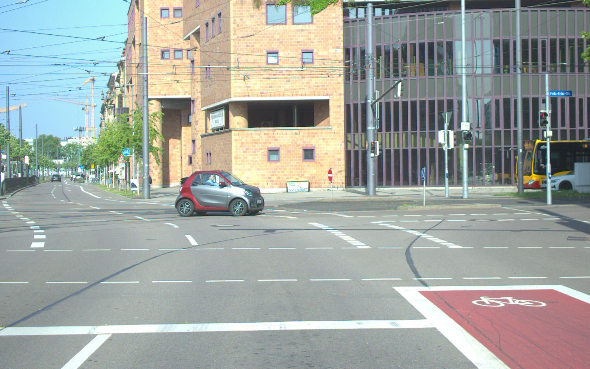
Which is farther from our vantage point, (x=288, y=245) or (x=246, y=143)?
(x=246, y=143)

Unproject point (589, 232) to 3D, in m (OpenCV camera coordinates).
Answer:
(7.30, 1.26, 25.97)

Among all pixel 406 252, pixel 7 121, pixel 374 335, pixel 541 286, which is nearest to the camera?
pixel 374 335

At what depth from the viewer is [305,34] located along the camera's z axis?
72.2 meters

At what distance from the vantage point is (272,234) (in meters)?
24.3

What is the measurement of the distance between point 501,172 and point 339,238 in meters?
47.4

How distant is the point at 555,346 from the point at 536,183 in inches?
1937

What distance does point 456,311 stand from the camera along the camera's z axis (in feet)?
36.7

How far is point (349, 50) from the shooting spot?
72.0 m

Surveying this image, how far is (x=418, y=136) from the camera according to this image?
70.3m

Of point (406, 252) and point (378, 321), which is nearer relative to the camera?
point (378, 321)

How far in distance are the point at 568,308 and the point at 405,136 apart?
62.2 metres

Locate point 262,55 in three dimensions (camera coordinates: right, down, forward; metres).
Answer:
(-2.06, -8.52, 72.36)

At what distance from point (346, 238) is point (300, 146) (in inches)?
1941

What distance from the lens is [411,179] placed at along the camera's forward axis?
232 feet

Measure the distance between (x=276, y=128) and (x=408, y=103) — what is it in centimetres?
919

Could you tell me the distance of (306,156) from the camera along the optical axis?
72.3 metres

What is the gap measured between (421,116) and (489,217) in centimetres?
3950

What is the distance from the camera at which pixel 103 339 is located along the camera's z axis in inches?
362

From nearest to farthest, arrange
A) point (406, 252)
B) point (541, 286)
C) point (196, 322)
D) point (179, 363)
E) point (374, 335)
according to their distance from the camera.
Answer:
point (179, 363) < point (374, 335) < point (196, 322) < point (541, 286) < point (406, 252)

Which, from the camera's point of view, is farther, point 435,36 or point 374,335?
point 435,36

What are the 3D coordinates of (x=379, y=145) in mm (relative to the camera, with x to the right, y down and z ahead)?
(5262, -2119, 63940)

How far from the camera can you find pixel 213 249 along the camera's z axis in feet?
65.3
